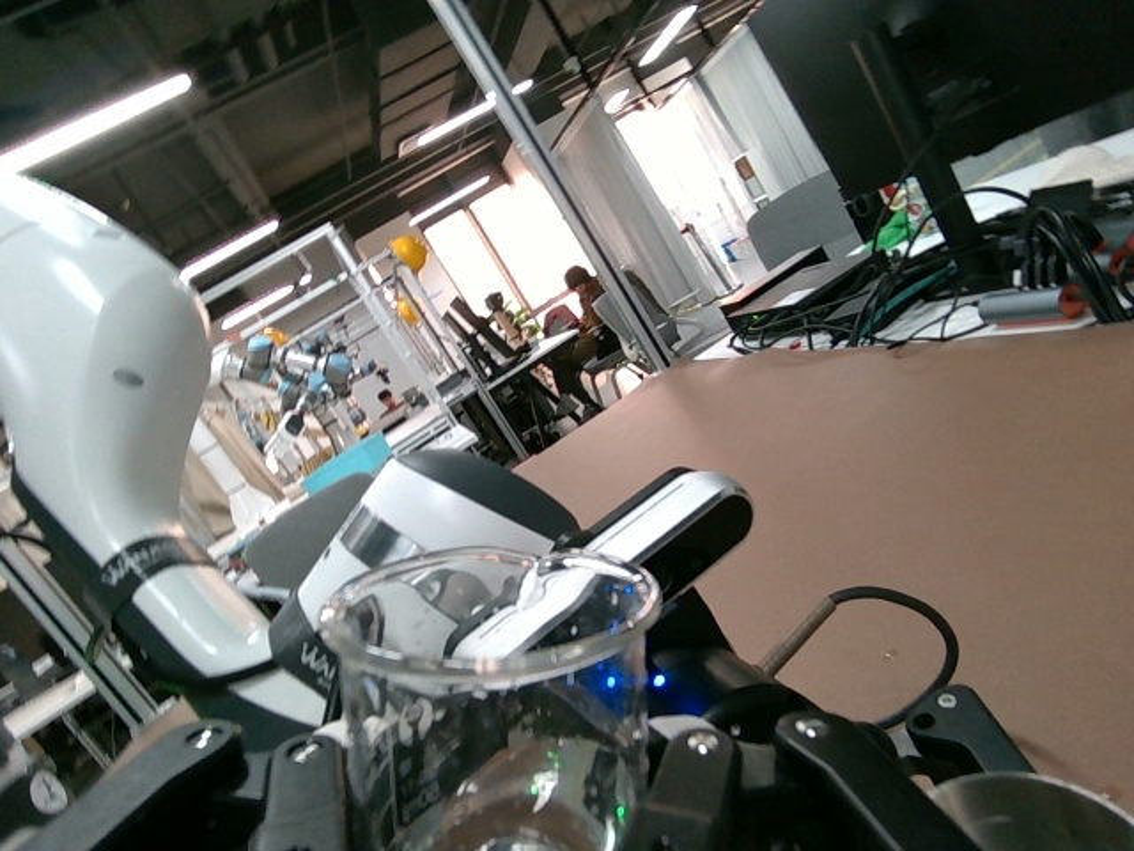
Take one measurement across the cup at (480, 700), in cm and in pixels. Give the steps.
Actual size ~ 5.0 cm
Edge pixels: (342, 700), (644, 700)
Size in pixels = 644 - 342 = 302 px
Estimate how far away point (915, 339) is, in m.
0.764
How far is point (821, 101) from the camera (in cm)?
99.3
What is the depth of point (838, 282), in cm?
106.8
